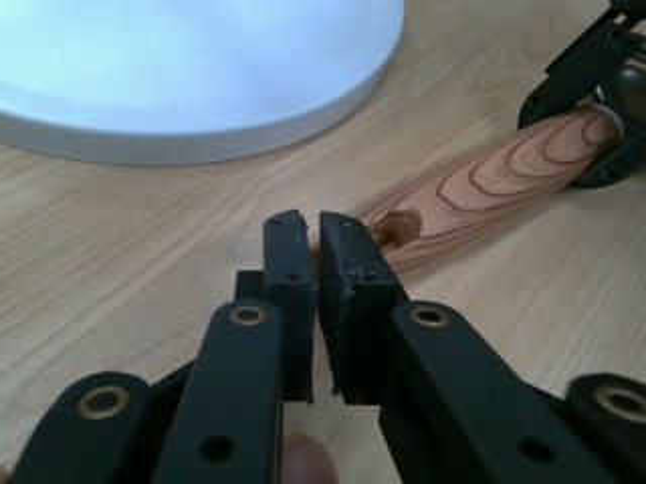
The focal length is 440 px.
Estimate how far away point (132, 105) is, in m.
0.121
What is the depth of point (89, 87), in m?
0.122
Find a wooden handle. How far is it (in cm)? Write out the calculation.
Position in the image: (487, 186)
Opposite edges: (477, 153), (511, 215)
Apparent size = √((511 − 477)² + (215 − 153)²) = 71 px
Actual size ≈ 2.1 cm
Depth = focal length × actual size / apparent size = 440 × 2.1 / 71 = 13.0 cm
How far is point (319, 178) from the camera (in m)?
0.135
